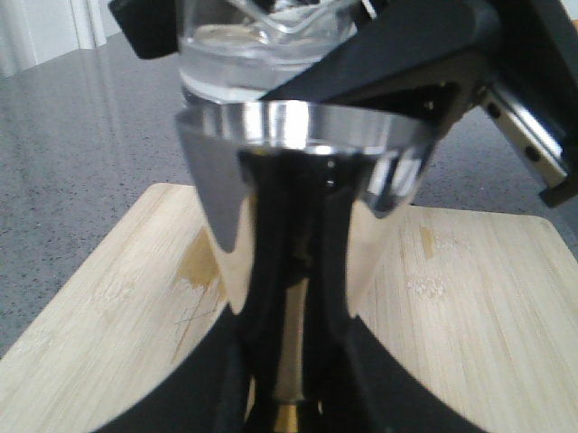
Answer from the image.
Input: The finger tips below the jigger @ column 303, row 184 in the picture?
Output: yes
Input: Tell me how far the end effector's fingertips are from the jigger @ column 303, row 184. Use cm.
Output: 7
